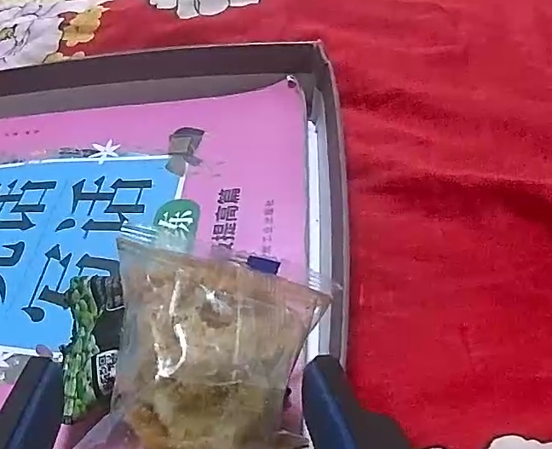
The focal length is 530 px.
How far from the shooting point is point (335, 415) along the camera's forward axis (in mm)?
95

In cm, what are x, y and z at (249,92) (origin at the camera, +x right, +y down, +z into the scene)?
(-1.3, -7.1, 27.7)

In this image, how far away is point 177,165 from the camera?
24.5 cm

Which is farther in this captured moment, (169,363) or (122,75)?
(122,75)

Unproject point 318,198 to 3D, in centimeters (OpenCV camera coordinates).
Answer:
(1.8, -1.1, 21.7)

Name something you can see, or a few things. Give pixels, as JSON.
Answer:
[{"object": "tray", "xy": [334, 181]}, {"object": "clear snack bag", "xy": [206, 360]}]

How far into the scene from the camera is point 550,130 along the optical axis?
23.3cm

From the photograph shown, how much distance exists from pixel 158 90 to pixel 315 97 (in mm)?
91

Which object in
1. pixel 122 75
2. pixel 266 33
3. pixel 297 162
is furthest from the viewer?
pixel 266 33

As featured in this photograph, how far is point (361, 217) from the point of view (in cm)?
21.2

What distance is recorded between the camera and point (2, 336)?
0.585ft

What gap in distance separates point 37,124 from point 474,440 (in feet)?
0.906

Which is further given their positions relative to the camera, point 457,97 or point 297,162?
point 457,97

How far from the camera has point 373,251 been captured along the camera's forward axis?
19.9cm

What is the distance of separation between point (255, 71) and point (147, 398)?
0.203m

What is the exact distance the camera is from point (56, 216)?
0.224 meters

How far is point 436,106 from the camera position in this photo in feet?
0.830

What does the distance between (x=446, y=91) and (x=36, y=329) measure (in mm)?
226
